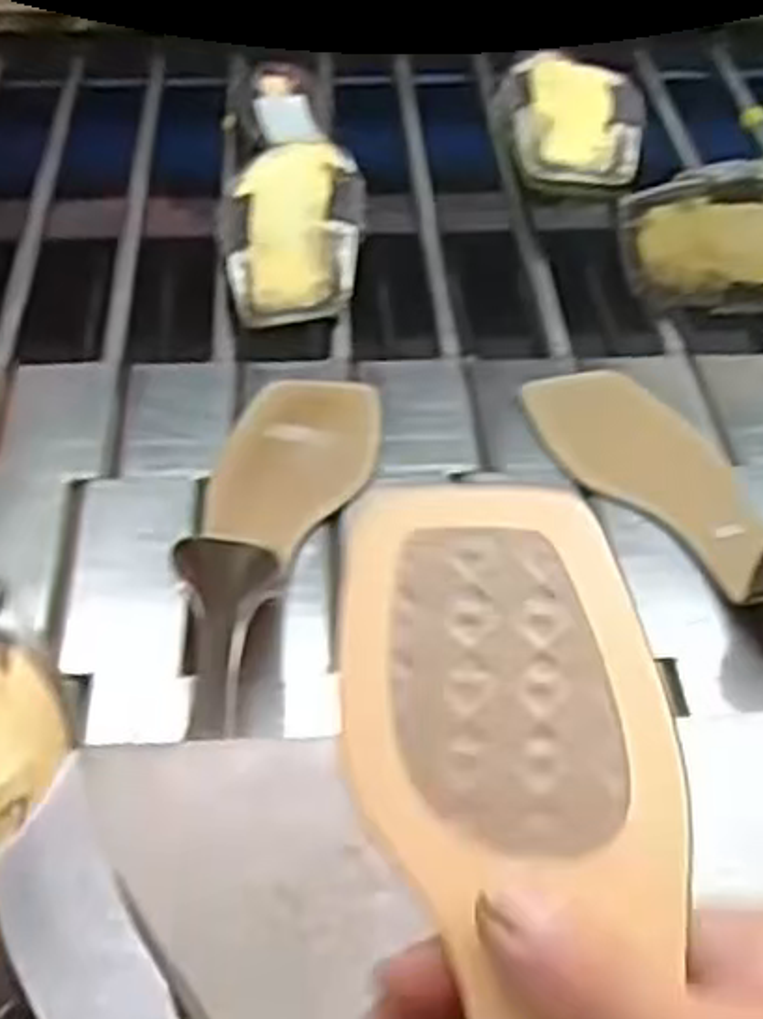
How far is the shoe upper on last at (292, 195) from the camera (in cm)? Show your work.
Opposite edges: (294, 63), (250, 329)
True span: about 16.5 cm
Apparent span = sqrt((294 - 250)^2 + (329 - 63)^2) = 270 px
Focal length: about 1250 px
Distance from the camera = focal length * true span / apparent span = 1250 * 16.5 / 270 = 76.4 cm
